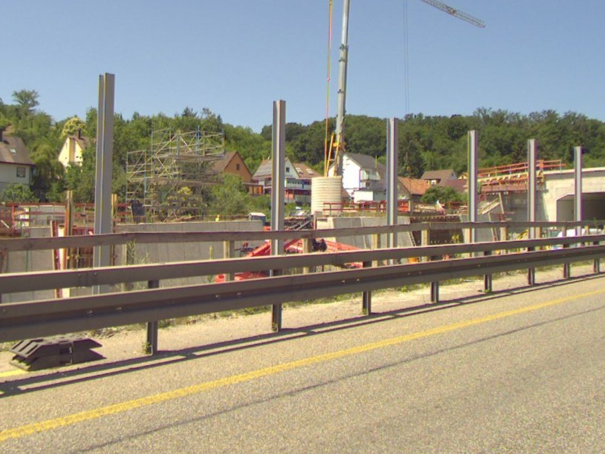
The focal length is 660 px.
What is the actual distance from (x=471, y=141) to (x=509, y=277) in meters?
8.93

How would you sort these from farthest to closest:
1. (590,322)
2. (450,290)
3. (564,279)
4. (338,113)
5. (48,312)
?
1. (338,113)
2. (48,312)
3. (564,279)
4. (450,290)
5. (590,322)

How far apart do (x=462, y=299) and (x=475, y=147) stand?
42.6 feet

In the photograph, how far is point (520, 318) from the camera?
974 cm

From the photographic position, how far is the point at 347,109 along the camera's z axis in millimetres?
73062

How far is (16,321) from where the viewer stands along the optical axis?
3072 centimetres

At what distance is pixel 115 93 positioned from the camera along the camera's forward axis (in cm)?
1190

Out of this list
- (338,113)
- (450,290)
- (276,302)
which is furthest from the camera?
(338,113)

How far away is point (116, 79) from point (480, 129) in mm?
14897

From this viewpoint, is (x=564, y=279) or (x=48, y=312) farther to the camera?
(x=48, y=312)

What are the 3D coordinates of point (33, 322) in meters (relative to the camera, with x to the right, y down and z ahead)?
(-13.01, 4.52, 30.38)

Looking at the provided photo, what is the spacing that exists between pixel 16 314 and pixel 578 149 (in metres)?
26.8

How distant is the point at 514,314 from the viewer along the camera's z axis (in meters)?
10.0

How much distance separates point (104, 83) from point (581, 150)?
25.1 meters

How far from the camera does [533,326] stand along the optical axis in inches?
360

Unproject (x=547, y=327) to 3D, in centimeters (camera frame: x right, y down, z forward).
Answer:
(298, 119, 909)

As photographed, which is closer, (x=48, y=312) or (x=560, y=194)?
(x=48, y=312)

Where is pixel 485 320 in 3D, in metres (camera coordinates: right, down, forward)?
(2.33, 1.18, 9.41)

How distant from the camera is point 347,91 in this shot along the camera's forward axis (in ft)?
241

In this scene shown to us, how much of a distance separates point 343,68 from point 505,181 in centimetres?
2249

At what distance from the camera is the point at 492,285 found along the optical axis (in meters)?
13.0

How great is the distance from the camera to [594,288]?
13.6m
